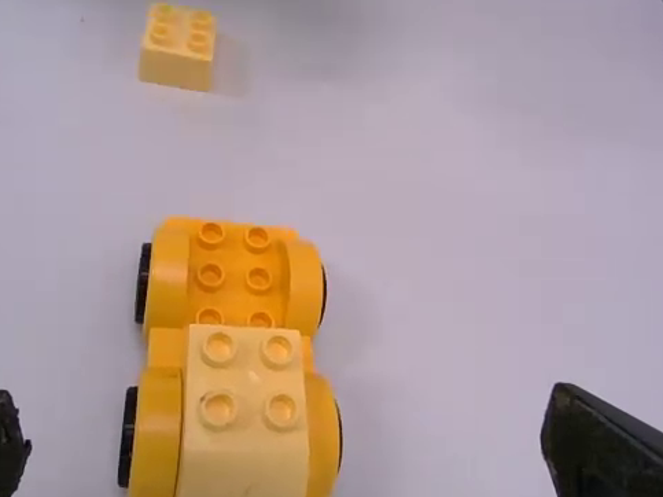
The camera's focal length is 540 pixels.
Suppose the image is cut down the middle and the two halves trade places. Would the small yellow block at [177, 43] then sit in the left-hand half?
No
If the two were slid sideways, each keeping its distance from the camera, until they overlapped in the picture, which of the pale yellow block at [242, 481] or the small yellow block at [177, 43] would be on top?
The pale yellow block
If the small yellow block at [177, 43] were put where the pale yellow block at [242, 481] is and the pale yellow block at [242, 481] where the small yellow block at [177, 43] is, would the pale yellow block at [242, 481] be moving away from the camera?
Yes
